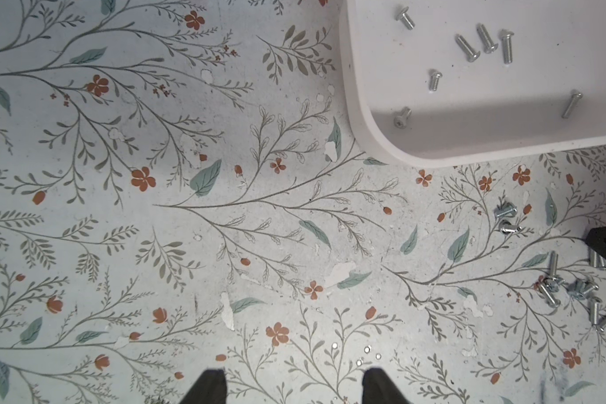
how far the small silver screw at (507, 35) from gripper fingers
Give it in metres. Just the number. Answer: 0.306
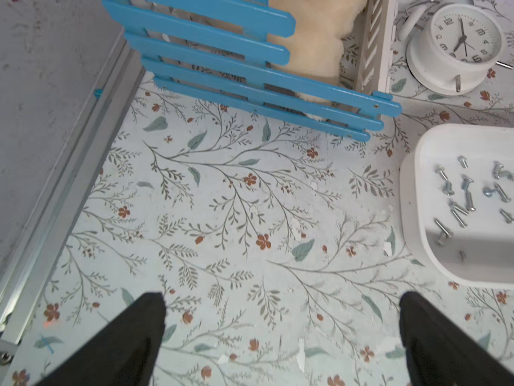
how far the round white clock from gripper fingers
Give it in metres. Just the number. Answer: 0.392
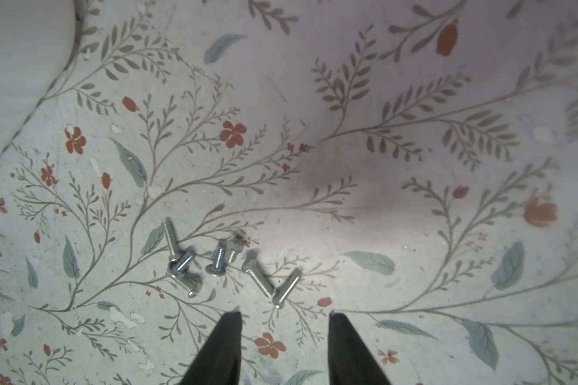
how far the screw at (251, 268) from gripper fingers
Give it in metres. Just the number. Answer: 0.054
